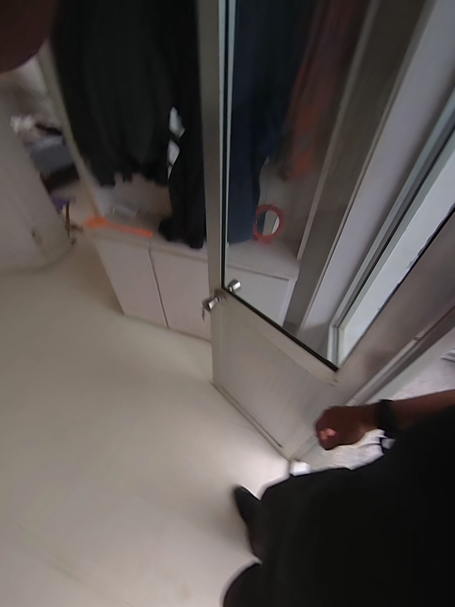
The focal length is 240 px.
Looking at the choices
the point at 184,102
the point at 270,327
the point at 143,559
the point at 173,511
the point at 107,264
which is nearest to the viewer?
the point at 270,327

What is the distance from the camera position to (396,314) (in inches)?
19.89

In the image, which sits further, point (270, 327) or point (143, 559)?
point (143, 559)

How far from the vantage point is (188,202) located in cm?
110.6

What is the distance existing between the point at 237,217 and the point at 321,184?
1.374ft

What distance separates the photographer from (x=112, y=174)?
1.258 m

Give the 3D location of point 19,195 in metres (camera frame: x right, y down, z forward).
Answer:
(-1.672, -0.868, 1.970)

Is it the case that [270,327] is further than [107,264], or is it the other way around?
[107,264]

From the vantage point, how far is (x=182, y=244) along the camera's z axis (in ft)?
4.147

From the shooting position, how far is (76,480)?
1.205m

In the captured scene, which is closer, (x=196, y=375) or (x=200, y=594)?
(x=200, y=594)

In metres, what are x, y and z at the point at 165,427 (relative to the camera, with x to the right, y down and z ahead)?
(-0.368, 0.734, 1.447)

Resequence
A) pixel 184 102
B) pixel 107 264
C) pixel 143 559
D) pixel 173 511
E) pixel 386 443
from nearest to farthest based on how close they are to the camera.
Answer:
pixel 386 443
pixel 184 102
pixel 143 559
pixel 173 511
pixel 107 264

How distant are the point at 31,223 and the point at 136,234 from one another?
1.415 m

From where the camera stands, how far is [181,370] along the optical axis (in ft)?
5.371

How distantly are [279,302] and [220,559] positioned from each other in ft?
3.788

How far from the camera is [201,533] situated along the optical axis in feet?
3.619

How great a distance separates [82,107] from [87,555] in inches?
71.72

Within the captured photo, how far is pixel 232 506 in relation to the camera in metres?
1.181

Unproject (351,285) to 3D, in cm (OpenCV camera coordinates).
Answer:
(59.6, -8.7, 117.5)

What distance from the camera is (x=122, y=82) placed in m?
0.890

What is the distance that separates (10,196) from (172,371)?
1.875 m

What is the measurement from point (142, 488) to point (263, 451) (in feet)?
2.081
